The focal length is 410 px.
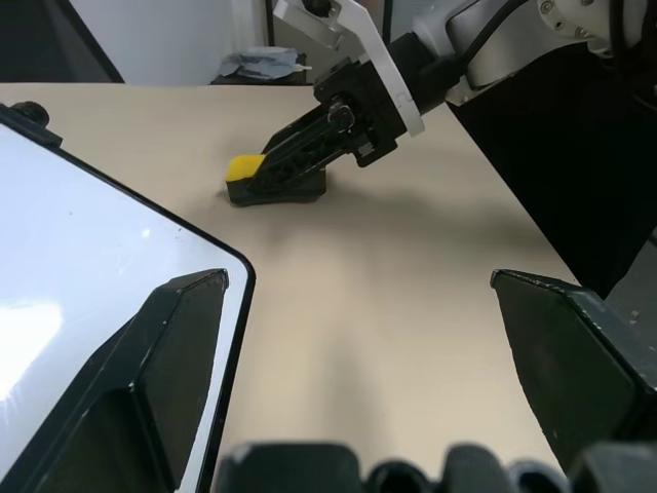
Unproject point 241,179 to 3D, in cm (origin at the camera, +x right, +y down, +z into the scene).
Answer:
(-6.2, -4.9, 28.5)

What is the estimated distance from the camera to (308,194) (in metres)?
0.303

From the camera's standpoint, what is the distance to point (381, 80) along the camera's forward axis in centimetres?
23.5

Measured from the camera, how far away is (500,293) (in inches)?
4.03

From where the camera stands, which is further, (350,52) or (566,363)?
(350,52)

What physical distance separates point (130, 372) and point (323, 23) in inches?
9.01

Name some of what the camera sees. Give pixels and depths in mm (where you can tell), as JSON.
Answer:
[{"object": "whiteboard", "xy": [92, 247]}, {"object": "eraser", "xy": [246, 168], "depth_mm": 287}]

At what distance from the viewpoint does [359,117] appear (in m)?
0.245

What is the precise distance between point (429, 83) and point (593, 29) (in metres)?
0.091

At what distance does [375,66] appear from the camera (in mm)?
228

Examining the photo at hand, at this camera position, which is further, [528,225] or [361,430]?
[528,225]

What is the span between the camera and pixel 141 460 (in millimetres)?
63

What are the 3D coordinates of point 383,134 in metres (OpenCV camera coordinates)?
(0.034, -0.072, 0.253)

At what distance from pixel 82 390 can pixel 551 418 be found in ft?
0.272

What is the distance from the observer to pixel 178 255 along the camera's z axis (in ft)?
0.554

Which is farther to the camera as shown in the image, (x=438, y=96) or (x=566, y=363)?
(x=438, y=96)

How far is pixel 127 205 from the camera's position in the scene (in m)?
0.169

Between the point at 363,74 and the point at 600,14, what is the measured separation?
13.0 cm
